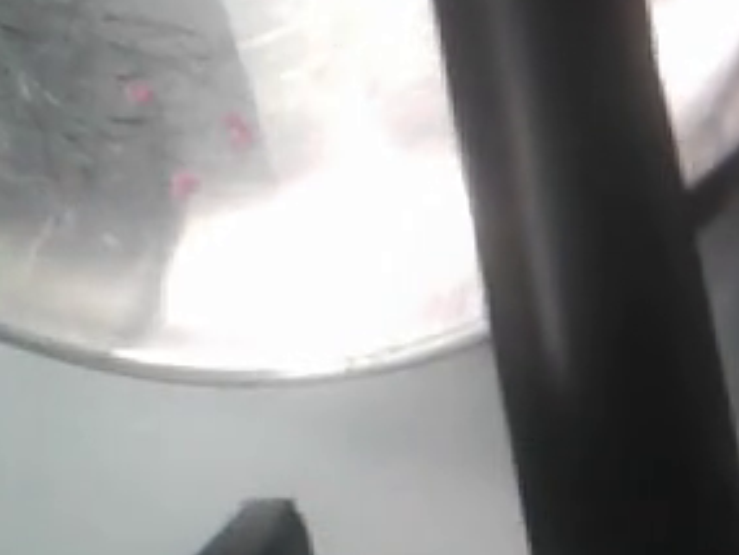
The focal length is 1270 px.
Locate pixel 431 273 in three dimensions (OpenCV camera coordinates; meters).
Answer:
(0.007, 0.000, 0.140)

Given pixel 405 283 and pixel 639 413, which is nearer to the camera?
pixel 639 413

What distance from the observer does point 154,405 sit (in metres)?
0.193

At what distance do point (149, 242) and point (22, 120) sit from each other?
2.4 centimetres

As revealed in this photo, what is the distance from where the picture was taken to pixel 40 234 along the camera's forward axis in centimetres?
17.4

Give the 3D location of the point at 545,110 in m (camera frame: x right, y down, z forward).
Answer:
(0.014, -0.013, 0.098)

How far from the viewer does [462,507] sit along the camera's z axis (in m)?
0.166

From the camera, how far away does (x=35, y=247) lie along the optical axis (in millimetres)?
174

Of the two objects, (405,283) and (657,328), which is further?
(405,283)

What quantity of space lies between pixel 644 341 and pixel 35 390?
0.133m

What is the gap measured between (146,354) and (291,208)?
29 millimetres

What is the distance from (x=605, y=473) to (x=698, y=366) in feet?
0.037

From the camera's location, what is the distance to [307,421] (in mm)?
176

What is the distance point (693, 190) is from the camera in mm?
121

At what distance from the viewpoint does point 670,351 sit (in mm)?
97

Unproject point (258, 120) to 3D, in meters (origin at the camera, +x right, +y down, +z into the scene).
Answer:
(-0.013, -0.018, 0.152)

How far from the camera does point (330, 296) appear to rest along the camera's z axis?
5.88 inches

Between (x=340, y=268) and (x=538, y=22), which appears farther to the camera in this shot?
(x=340, y=268)

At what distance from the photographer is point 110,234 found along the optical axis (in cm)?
16.9

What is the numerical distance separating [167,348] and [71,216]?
22mm

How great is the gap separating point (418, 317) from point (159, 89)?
4.4cm
